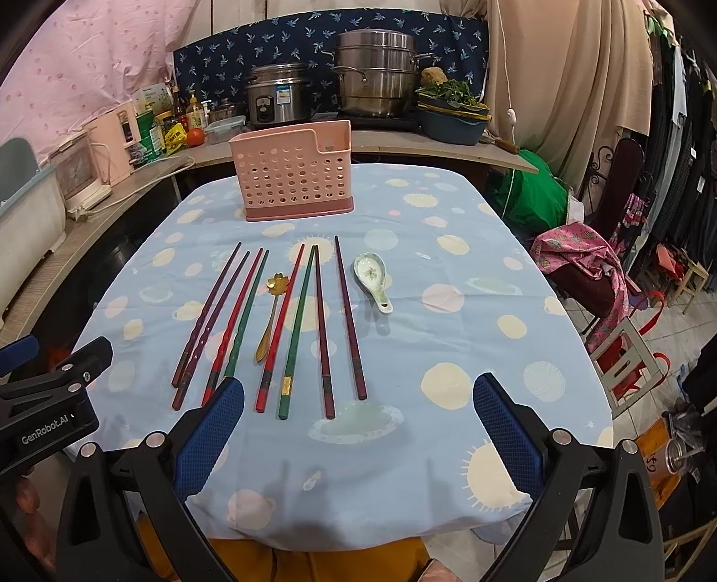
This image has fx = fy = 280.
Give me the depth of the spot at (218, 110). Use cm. about 92.2 centimetres
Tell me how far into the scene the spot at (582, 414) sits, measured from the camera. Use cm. about 19.1 centimetres
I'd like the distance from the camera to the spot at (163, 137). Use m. about 0.822 metres
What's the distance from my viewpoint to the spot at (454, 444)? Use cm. about 19.1 centimetres
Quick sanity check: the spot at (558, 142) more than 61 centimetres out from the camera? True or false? true
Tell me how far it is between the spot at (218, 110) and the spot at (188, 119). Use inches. about 5.4 inches
